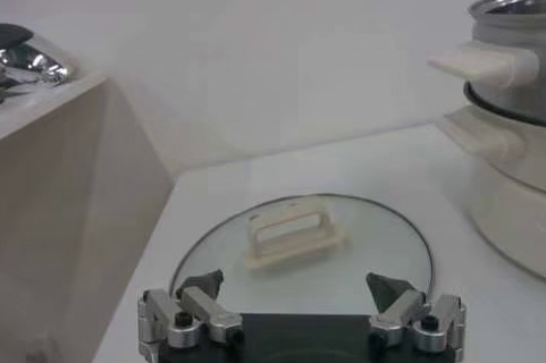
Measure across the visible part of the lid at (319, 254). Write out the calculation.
Actual size: about 28.4 cm
Endpoints: (186, 254), (430, 254)
Size in the image = 430 - 186 = 244 px
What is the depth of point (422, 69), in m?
0.630
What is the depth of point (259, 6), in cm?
57.6
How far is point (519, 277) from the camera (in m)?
0.340
